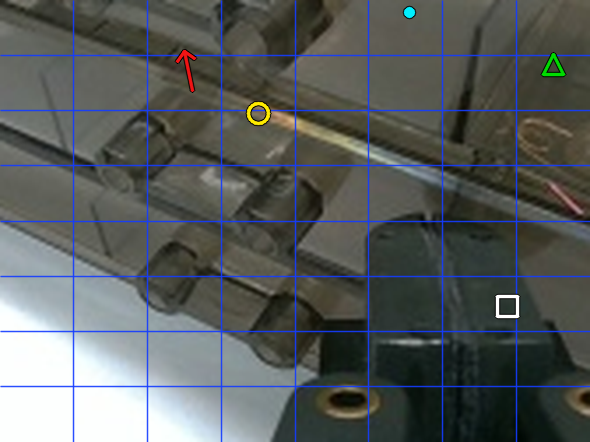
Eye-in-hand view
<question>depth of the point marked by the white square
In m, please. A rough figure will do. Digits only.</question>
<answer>0.08</answer>
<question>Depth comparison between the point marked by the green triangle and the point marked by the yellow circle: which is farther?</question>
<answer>point marked by the yellow circle</answer>
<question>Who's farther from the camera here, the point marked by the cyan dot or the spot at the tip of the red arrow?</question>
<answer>spot at the tip of the red arrow</answer>
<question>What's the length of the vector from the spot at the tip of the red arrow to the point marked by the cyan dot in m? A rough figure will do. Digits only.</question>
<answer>0.04</answer>
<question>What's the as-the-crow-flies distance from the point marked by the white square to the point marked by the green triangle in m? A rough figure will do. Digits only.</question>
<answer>0.03</answer>
